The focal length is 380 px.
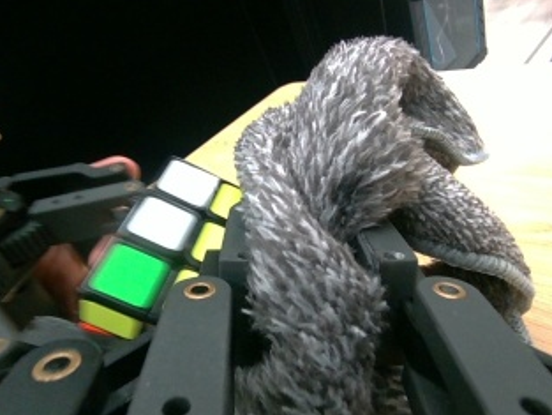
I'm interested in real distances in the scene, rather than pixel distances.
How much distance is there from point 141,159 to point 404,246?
1.137 m

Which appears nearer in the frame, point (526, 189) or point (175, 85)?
point (526, 189)

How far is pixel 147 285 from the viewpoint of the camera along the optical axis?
0.118 m

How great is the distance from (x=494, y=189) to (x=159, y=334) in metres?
0.295

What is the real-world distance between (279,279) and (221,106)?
4.243 feet

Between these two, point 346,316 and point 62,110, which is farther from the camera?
point 62,110

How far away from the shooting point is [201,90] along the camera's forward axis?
123.5 centimetres

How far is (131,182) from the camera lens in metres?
0.176

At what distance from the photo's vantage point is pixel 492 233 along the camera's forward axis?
3.74 inches

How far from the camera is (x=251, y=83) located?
1376 millimetres

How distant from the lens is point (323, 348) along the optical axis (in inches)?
2.63

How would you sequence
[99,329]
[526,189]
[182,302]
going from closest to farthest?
[182,302] → [99,329] → [526,189]

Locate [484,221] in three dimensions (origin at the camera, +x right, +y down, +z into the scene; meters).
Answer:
(0.052, 0.004, 0.095)

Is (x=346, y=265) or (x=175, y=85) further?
(x=175, y=85)

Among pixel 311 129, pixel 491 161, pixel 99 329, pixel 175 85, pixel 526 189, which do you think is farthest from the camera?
pixel 175 85

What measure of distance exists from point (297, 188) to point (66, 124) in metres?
1.055

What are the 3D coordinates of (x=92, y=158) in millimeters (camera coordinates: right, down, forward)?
(-494, -133, 1022)

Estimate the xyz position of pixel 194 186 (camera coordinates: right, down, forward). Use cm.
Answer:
(-3.4, -0.9, 16.0)

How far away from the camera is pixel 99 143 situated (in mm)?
1032

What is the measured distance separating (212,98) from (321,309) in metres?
1.278

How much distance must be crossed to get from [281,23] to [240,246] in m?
1.452

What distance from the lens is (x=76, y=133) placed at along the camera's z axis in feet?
3.233

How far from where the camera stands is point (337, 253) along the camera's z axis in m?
0.071
